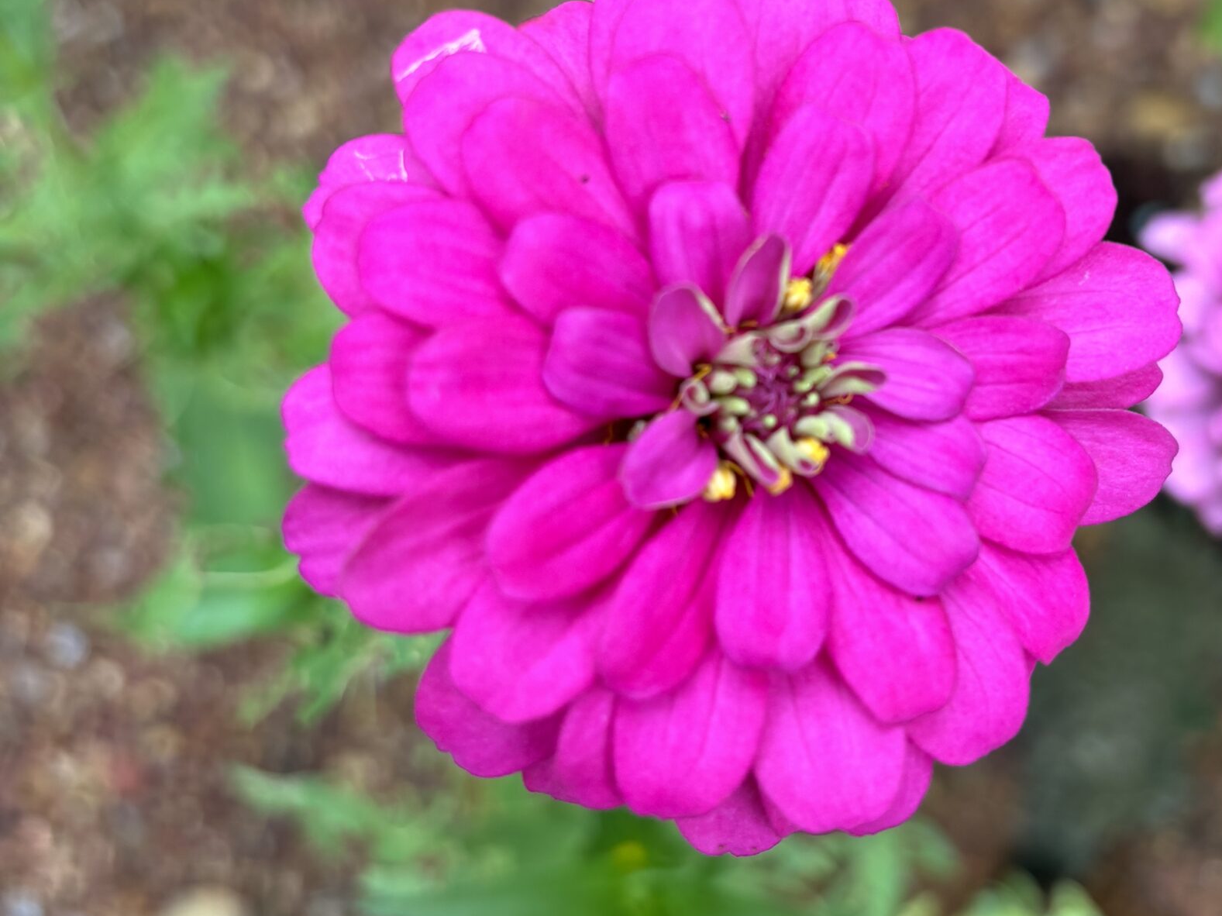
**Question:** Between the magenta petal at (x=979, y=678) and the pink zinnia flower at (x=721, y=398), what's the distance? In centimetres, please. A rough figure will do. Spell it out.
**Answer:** three centimetres

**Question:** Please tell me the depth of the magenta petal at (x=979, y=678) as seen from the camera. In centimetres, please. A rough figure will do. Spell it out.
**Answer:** nineteen centimetres

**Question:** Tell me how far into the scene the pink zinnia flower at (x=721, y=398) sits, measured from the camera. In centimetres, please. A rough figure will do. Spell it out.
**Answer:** nineteen centimetres

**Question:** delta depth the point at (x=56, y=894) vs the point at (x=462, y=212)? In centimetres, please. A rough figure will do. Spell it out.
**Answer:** nineteen centimetres

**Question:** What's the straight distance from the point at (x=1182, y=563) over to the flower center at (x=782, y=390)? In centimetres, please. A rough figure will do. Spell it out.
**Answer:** twenty-one centimetres

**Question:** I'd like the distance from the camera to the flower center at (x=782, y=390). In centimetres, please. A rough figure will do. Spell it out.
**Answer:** nineteen centimetres

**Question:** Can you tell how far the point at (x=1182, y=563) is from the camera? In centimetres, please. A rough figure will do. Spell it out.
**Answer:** thirty-eight centimetres

